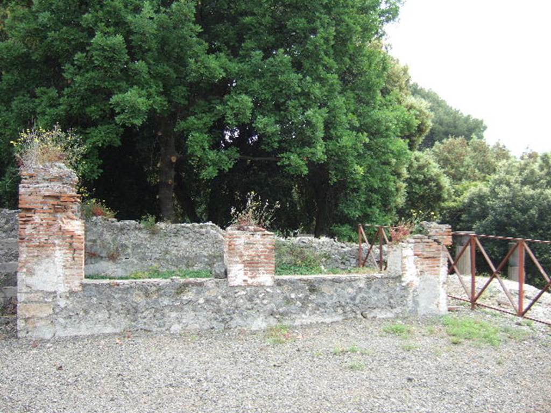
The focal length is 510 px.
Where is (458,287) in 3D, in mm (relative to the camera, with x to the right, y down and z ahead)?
(4315, 1914, 11992)

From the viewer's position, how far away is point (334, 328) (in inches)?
308

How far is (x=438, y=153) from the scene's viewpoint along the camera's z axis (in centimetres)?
3138

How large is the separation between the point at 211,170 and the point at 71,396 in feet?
30.0

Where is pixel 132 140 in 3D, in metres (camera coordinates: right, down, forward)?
(-5.07, -2.35, 18.08)

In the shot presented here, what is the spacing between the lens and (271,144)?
562 inches

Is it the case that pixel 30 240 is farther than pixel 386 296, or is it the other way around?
pixel 386 296

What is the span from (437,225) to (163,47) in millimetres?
8877

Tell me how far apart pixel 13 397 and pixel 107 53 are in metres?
9.52

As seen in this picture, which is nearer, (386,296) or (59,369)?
(59,369)

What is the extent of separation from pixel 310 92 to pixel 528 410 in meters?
10.8

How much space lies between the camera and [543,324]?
839 centimetres

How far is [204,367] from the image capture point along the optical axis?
238 inches

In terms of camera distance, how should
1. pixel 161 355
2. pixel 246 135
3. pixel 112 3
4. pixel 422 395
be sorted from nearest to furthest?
1. pixel 422 395
2. pixel 161 355
3. pixel 112 3
4. pixel 246 135

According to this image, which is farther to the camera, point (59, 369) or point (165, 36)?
point (165, 36)

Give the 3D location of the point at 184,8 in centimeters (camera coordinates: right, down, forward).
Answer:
(-235, -509, 1309)

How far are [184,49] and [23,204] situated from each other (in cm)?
783

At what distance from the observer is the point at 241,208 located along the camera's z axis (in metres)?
17.4

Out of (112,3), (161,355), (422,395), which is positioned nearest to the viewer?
(422,395)

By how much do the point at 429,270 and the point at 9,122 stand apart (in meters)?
12.1

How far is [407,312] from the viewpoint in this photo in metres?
8.60

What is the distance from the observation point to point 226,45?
15.7 m

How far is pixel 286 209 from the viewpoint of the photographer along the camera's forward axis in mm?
19156
